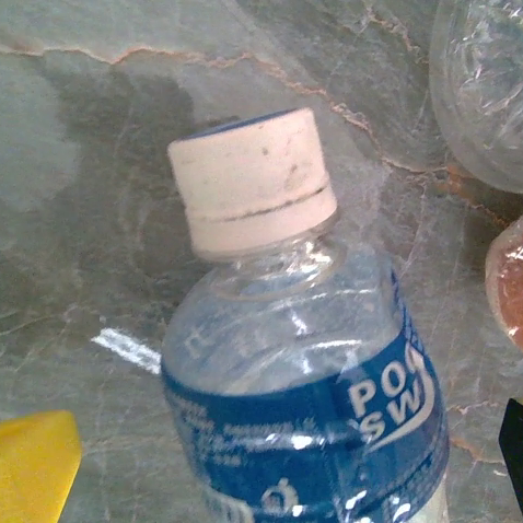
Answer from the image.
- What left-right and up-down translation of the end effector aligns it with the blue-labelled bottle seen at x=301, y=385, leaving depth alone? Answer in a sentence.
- Jog 0.002 metres to the right and 0.021 metres up.
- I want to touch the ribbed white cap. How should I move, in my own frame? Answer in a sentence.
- Go 0.009 metres to the left, 0.048 metres up and 0.005 metres forward.
